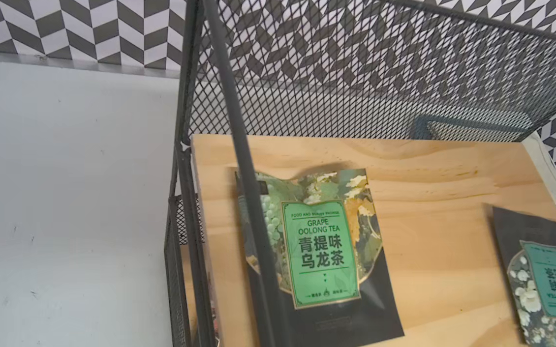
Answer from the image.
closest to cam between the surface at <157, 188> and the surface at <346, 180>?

the surface at <346, 180>

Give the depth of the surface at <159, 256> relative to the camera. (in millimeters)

302 millimeters

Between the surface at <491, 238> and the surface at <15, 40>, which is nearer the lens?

the surface at <491, 238>

